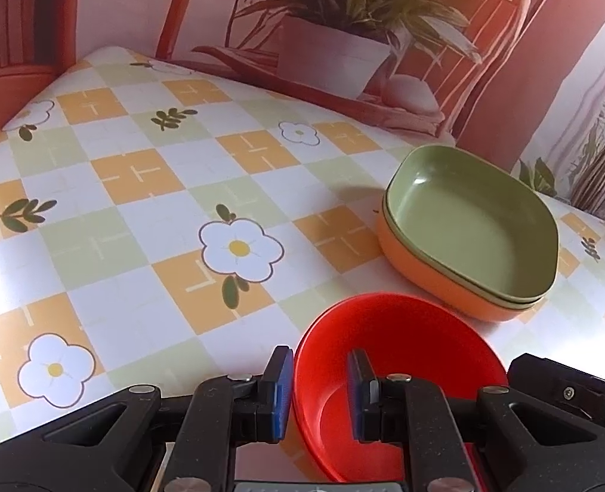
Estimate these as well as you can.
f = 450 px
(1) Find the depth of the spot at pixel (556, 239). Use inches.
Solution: 12.9 inches or so.
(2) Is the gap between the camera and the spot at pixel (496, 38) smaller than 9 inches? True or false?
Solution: False
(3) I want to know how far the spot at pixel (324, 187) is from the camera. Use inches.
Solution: The depth is 14.6 inches.
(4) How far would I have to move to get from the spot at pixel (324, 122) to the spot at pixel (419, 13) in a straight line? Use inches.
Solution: About 7.7 inches, straight-line.
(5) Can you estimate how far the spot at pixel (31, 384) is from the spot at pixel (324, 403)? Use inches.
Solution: 5.7 inches
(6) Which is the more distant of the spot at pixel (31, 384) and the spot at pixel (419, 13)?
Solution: The spot at pixel (419, 13) is more distant.
